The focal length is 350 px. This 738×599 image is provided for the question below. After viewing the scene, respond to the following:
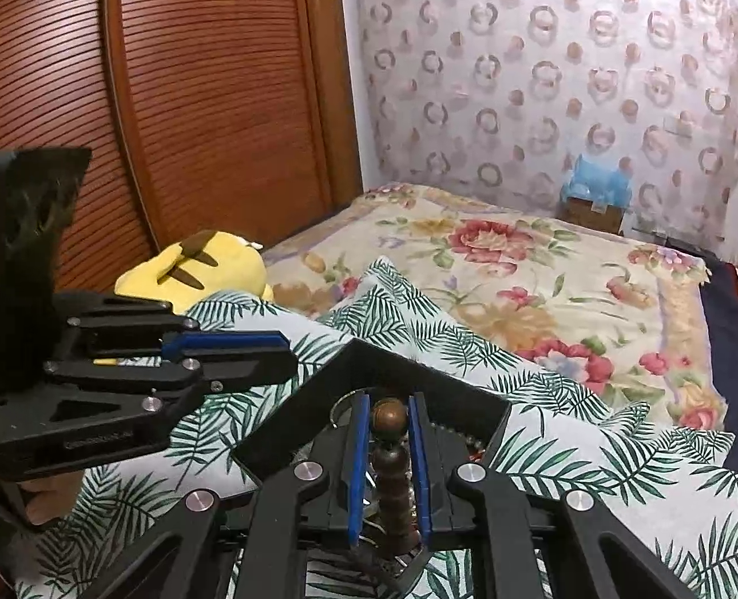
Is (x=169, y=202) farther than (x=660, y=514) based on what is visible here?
Yes

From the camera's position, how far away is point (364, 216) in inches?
47.99

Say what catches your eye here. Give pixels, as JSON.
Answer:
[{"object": "brown bead bracelet", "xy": [390, 448]}]

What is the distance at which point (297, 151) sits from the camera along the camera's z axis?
46.33 inches

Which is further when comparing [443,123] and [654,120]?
[443,123]

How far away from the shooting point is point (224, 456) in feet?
0.825

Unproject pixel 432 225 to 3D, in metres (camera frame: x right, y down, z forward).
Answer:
(0.218, -0.257, 1.186)

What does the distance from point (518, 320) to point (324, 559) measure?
0.679 meters

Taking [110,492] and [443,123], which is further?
[443,123]

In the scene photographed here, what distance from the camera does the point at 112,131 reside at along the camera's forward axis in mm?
648

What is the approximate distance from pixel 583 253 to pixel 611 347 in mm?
440

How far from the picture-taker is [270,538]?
5.5 centimetres

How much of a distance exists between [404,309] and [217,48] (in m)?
0.926

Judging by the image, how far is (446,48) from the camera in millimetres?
1570

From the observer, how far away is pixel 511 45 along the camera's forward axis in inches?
54.13

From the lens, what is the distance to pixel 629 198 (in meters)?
1.371

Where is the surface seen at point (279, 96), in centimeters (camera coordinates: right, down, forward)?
(-31.0, -69.0, 102.7)

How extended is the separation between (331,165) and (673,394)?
135.6 cm
